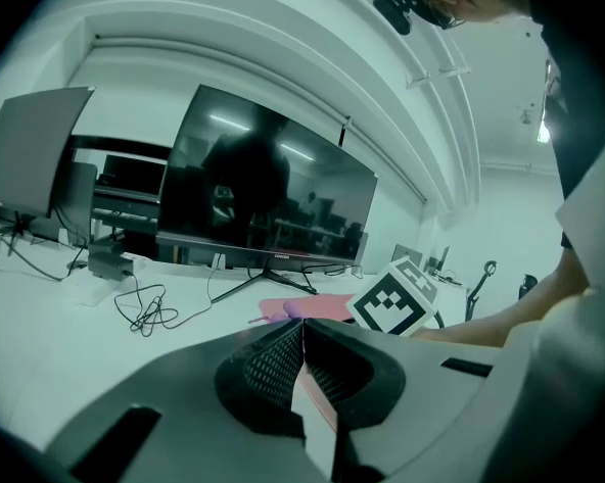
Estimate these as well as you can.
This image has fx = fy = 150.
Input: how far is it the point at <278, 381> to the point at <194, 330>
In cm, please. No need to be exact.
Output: about 22 centimetres
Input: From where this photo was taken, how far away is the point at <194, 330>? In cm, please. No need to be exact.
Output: about 20 centimetres
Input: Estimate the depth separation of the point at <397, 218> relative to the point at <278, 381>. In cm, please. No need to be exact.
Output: about 144 centimetres
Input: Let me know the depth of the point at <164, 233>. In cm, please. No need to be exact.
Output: about 26 centimetres
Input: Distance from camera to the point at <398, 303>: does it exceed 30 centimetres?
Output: no
